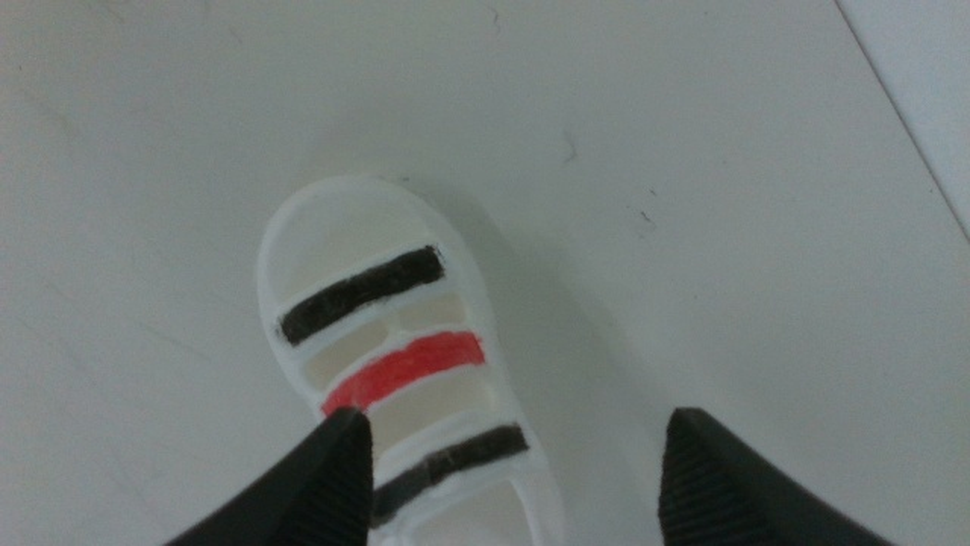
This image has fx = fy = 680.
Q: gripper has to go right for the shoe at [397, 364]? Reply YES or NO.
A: NO
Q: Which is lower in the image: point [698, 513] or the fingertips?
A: Point [698, 513].
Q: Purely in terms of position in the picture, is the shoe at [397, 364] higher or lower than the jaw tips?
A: Higher.
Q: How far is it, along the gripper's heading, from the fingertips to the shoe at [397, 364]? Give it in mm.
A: Roughly 55 millimetres.
